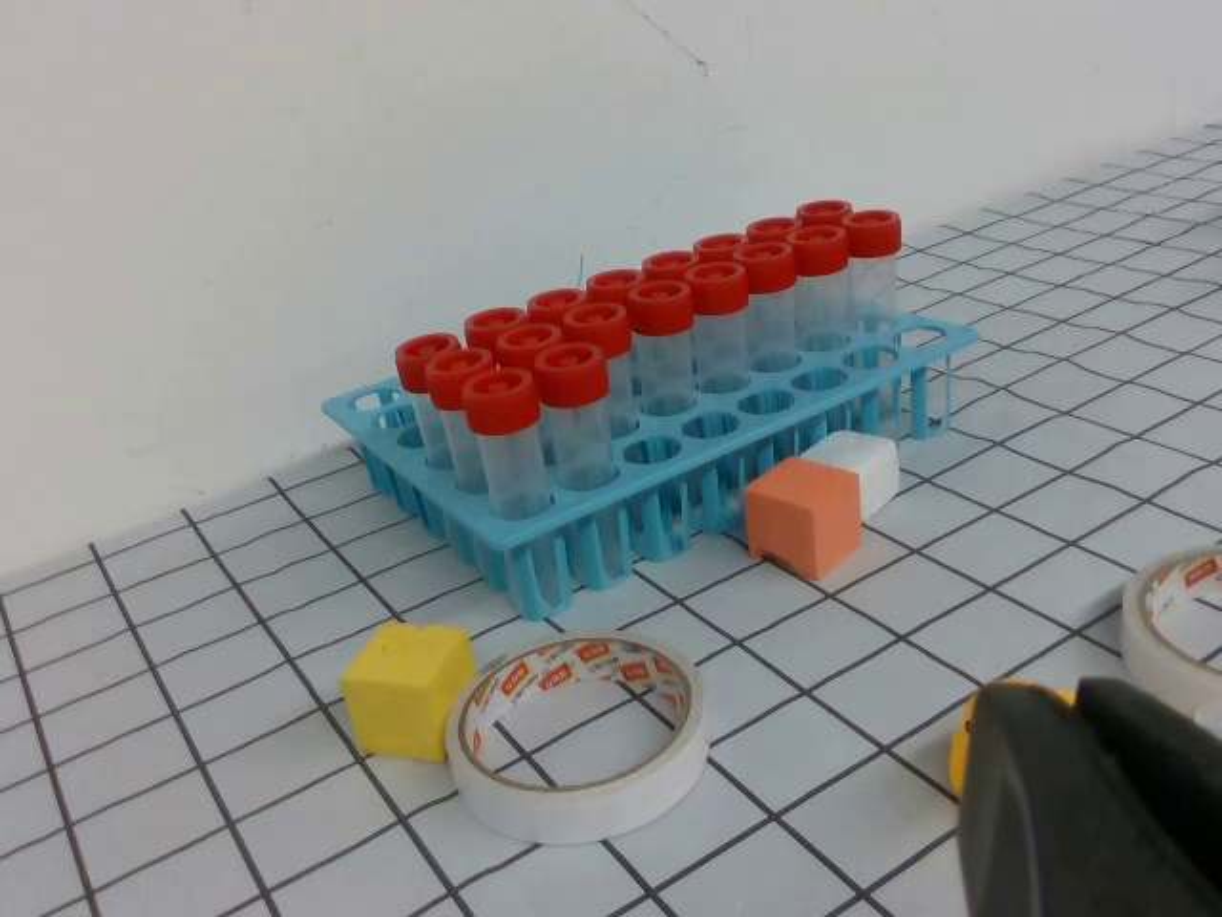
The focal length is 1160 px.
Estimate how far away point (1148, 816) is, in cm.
8.6
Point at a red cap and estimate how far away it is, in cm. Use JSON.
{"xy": [413, 354], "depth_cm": 51.1}
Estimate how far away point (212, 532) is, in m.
0.620
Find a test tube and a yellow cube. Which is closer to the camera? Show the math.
Test tube: at (451, 367), depth ≈ 48.4 cm
Yellow cube: at (409, 673), depth ≈ 41.4 cm
Compare the depths: 41.4 < 48.4
Answer: yellow cube
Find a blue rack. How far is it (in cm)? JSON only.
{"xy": [690, 463], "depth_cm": 49.7}
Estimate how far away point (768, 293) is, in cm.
54.7
